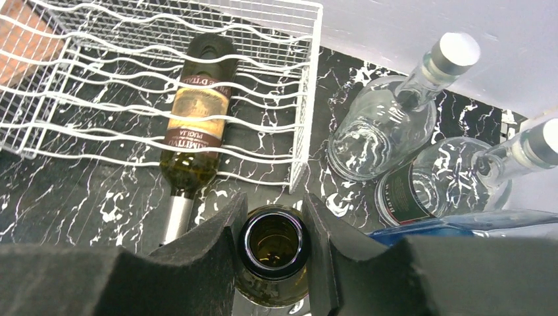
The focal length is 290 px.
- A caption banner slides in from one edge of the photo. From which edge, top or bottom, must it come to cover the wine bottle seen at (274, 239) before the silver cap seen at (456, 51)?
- bottom
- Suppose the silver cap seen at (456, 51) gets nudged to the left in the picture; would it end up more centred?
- yes
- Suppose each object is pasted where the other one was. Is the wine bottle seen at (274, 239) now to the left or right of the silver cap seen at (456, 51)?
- right
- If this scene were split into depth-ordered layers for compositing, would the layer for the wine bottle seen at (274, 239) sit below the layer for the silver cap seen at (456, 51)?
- no
